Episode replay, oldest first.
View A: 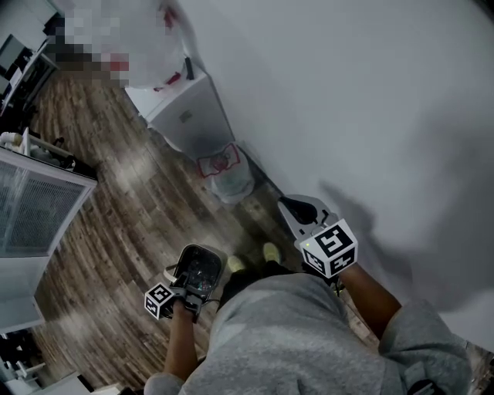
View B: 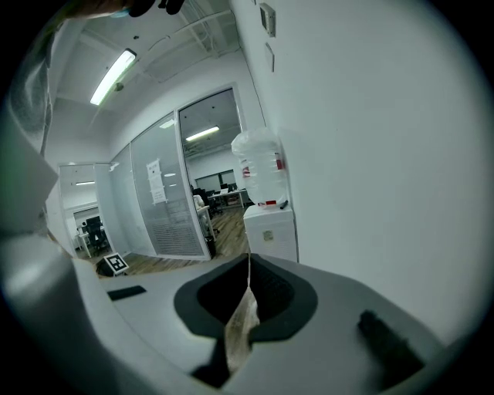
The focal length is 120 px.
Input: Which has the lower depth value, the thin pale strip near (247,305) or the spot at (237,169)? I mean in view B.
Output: the thin pale strip near (247,305)
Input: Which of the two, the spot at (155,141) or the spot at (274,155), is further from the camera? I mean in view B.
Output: the spot at (155,141)
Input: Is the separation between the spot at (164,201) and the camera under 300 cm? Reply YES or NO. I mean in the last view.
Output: YES
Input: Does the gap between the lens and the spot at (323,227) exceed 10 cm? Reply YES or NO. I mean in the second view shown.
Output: YES
